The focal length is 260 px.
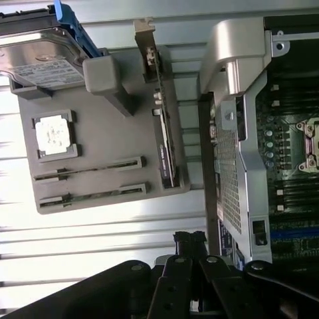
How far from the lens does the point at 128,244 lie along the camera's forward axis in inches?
14.62

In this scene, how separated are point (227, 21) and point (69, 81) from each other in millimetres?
215

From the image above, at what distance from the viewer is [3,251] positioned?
0.386 m

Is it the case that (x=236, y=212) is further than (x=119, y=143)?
No

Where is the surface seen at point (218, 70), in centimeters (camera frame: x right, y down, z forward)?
(5.2, -7.9, 22.8)

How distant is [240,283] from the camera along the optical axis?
0.085m

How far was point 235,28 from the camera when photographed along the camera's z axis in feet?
0.656

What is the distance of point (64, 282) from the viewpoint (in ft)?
1.245

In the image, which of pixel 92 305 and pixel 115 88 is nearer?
pixel 92 305

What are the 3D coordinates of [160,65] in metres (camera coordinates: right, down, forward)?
(0.002, -0.117, 0.327)

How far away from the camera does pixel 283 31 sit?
198mm

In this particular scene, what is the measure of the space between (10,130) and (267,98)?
0.359 metres

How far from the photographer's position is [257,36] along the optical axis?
0.649ft

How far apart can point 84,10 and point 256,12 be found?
24.2cm

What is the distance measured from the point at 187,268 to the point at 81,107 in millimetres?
313

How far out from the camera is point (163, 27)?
1.209 ft

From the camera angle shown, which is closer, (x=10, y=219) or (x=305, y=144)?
(x=305, y=144)
